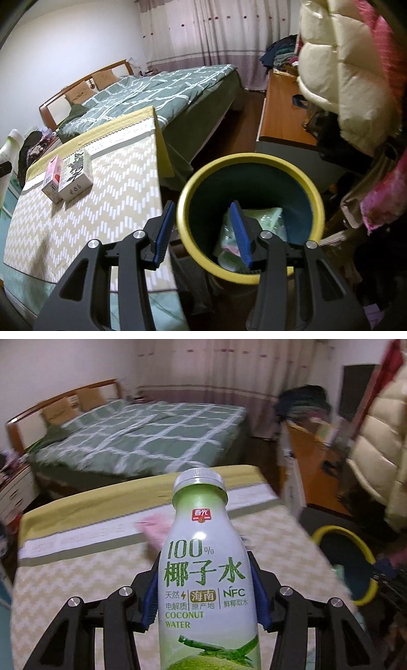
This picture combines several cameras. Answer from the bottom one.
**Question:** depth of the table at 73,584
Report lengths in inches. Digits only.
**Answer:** 8.4

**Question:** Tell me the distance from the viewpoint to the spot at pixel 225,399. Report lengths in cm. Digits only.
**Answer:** 258.2

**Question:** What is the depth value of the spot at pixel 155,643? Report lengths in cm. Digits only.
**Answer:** 17.0

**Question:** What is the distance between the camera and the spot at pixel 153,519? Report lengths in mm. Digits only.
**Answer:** 265

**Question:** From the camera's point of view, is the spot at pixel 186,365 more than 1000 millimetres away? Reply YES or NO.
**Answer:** YES.

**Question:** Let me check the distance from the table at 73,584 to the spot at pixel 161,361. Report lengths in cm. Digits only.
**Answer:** 345.5

